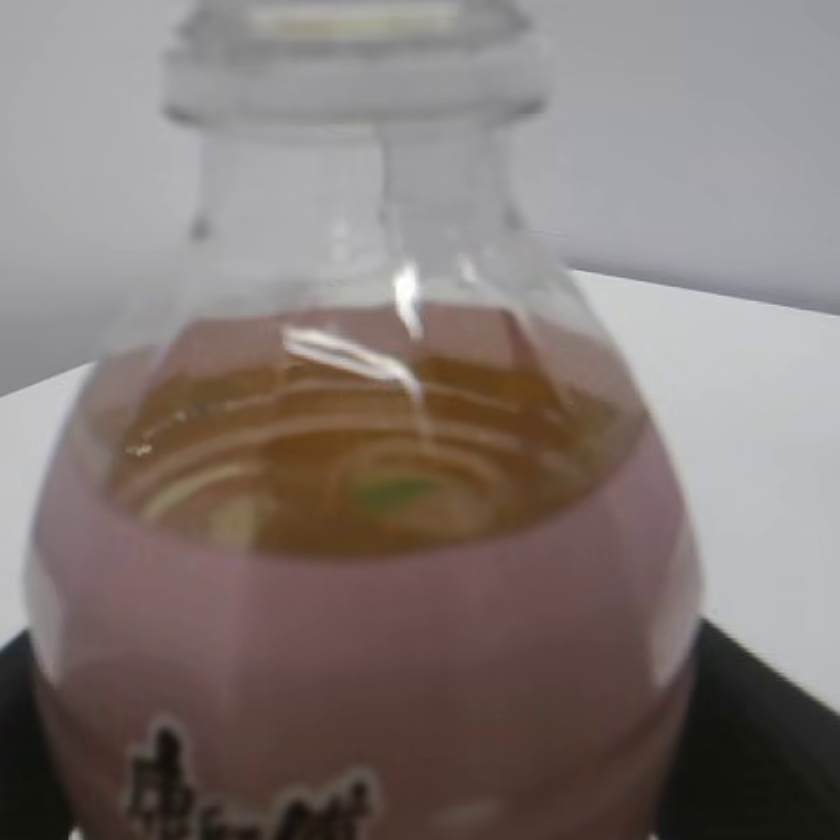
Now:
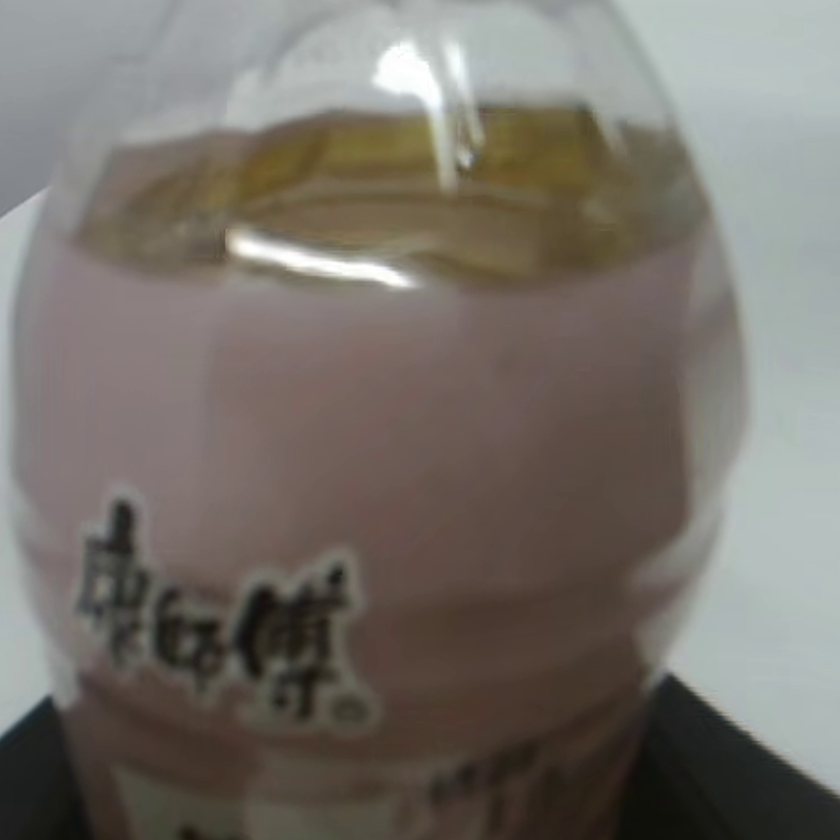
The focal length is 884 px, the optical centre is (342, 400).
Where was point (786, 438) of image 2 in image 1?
hidden
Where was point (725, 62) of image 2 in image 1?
[701, 385]
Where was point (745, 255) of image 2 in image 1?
[718, 559]
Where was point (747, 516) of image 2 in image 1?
hidden
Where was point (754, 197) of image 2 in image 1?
[727, 507]
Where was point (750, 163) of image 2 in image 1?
[724, 476]
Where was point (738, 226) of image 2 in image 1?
[711, 531]
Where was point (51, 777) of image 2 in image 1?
on the gripper
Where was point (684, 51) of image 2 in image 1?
[664, 369]
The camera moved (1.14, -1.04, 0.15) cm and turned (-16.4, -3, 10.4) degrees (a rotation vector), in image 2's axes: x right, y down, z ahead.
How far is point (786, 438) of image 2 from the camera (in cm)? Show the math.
Same point in image 1: hidden, so can't triangulate
Estimated depth ≈ 25.7 cm
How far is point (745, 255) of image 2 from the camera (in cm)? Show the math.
Same point in image 1: (718, 559)
Lens distortion: small
Without the rotation = (718, 559) rotated by (16.4, 3, -10.4) degrees = (774, 229)
Disparity in x = 774 − 745 = 29 px
Pixels from centre = 774 − 342 = 432 px
Depth = (focal length × move right − pixels from centre × move ahead) / disparity = (884 × 1.14 − 432 × 0.15) / 29 = (1007.76 − 64.8) / 29 = 942.96 / 29 = 32.5 cm
